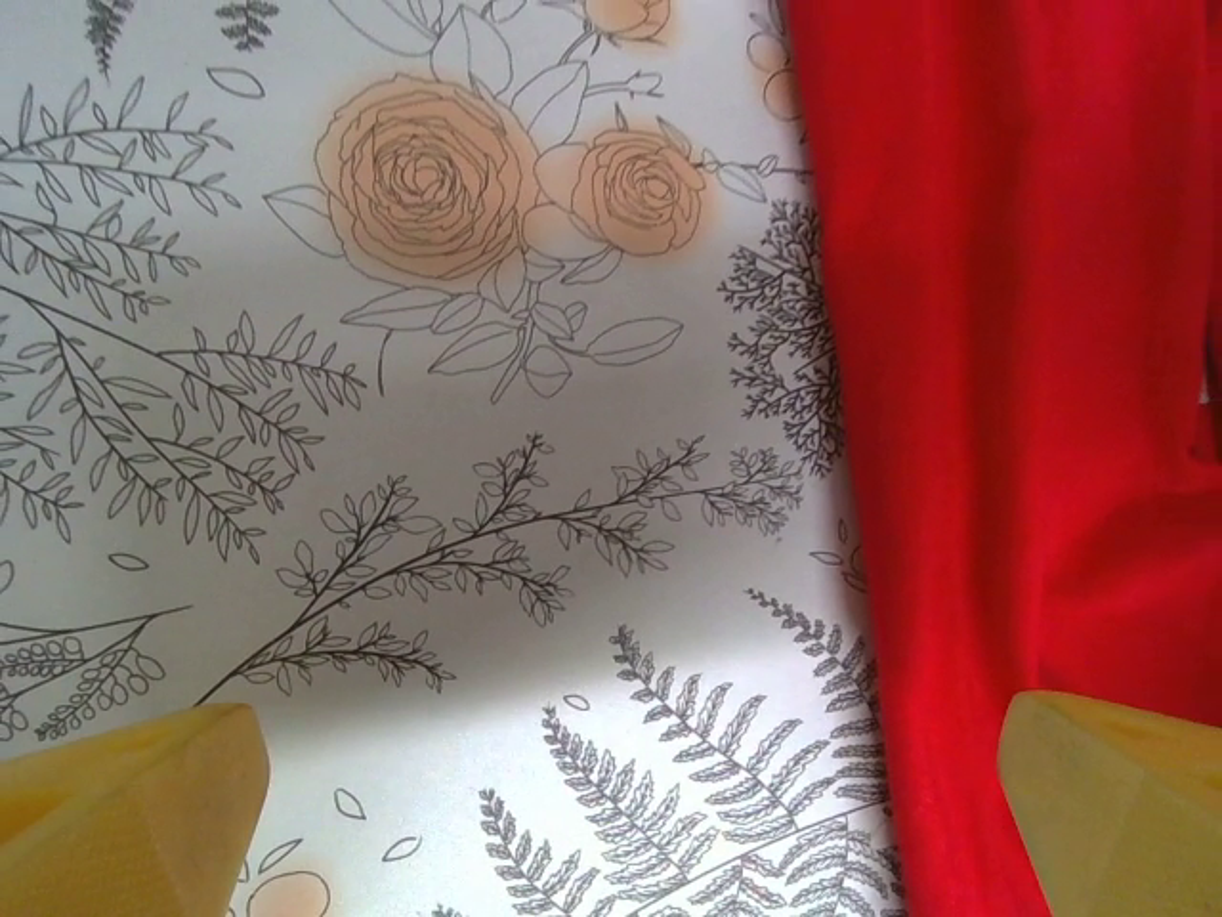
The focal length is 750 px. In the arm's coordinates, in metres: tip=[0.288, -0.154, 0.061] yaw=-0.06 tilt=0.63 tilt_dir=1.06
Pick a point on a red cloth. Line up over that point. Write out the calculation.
Red cloth: pixel (1016, 153)
Going straight down, the gripper lands at: (554, 671)
Error right in the image ≈ 0.101 m
Error up in the image ≈ 0.107 m
Image right, in the arm's axes = (cos(yaw), sin(yaw)) = (cos(-0.06), sin(-0.06)) = (0.998, -0.060)
Image up, in the arm's axes = (-sin(yaw), cos(yaw)) = (0.060, 0.998)
Move = error right · image right + error up · image up = 0.101 · (0.998, -0.060) + 0.107 · (0.060, 0.998) = (0.107, 0.101) m
Target = tip + move = (0.288, -0.154) + (0.107, 0.101) = (0.395, -0.053) m
Distance to move = √(0.107² + 0.101²) = 0.147 m
Lined up already (within 0.02 m)? 0.147 ≥ 0.02, so no
